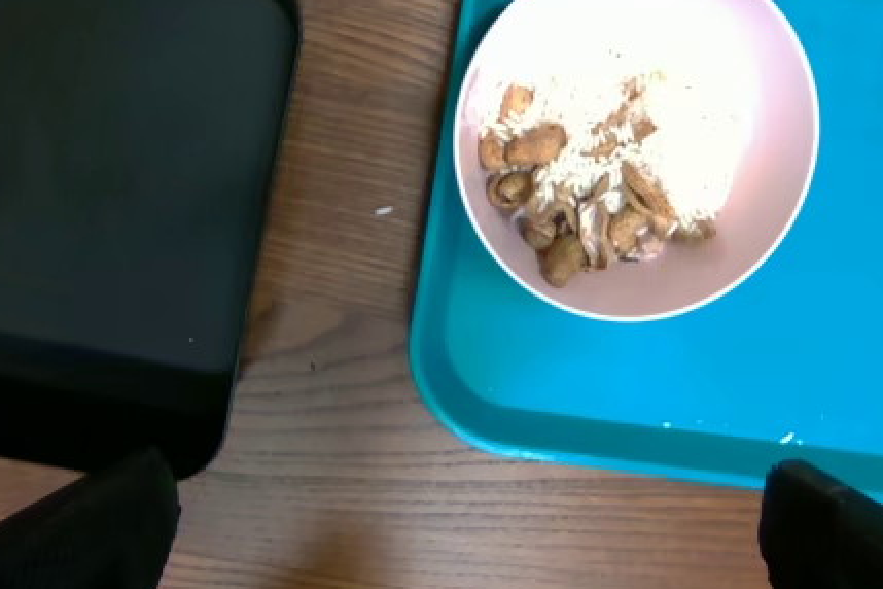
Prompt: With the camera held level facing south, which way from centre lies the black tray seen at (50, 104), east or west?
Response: East

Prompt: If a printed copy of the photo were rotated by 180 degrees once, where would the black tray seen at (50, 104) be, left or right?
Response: Right

